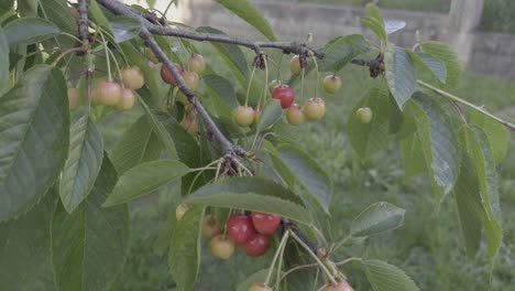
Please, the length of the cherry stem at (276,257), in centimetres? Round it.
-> 4 cm
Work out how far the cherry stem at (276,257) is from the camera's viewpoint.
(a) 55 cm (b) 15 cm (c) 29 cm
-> a
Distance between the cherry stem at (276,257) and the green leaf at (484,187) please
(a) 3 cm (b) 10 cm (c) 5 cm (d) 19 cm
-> d
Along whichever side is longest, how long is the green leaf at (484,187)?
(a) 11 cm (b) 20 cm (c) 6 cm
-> a
